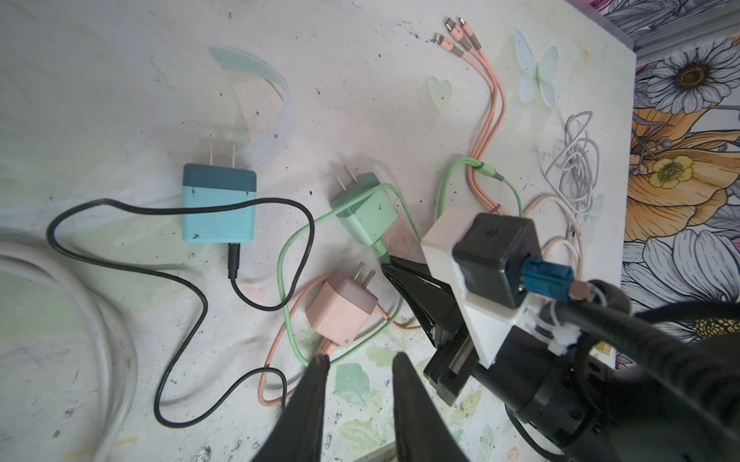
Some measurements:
Given a maximum fingertip travel of 0.064 m, is the plug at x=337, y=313 out of reach of the gripper? (Y/N)

Y

In the picture, would the plug be moved right or left to get to the teal charger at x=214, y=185?

left

Image-space vertical direction needed to move the plug onto the teal charger: up or down?

up

If the gripper moves 0.15 m forward, will its fingertips undershoot the teal charger? (Y/N)

N

